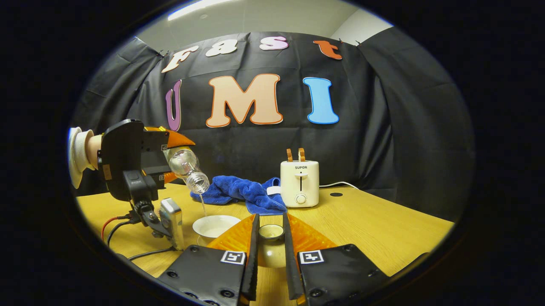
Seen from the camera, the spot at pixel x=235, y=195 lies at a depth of 45.3 centimeters.
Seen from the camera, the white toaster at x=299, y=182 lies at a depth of 40.7 centimeters.
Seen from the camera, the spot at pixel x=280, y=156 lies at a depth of 64.9 centimeters.
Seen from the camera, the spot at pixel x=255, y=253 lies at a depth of 6.9 centimeters.
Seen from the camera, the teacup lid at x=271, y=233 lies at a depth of 10.8 centimeters.
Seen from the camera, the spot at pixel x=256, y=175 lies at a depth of 66.0 centimeters.
